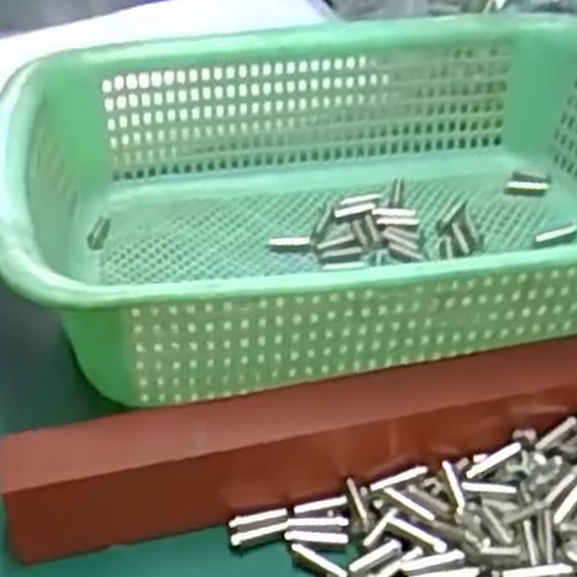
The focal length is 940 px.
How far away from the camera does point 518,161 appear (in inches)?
20.23

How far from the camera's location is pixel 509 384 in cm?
33.4

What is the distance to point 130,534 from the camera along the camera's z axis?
0.314 m

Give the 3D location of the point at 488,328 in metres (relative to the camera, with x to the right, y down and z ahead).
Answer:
(0.074, 0.015, 0.353)

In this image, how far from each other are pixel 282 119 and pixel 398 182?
0.069 metres

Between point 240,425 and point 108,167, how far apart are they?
21.7cm

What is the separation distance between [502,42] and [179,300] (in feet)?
0.894

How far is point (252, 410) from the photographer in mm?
322

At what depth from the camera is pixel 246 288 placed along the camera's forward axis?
1.002 feet

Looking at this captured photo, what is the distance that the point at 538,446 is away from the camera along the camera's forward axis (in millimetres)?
334

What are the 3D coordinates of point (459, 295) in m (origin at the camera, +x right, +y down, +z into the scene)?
(0.060, 0.003, 0.339)

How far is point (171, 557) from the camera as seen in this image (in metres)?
0.844

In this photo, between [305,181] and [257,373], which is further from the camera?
[305,181]

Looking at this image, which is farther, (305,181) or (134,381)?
(305,181)

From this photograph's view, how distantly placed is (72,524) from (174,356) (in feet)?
0.231

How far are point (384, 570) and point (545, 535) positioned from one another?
5.6cm

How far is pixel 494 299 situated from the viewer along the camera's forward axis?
1.121 feet

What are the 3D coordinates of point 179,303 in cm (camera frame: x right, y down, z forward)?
(-3.6, 0.5, 31.3)

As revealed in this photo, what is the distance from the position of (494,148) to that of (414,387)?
0.226 metres

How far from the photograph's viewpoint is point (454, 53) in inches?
19.61

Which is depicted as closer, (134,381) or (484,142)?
(134,381)
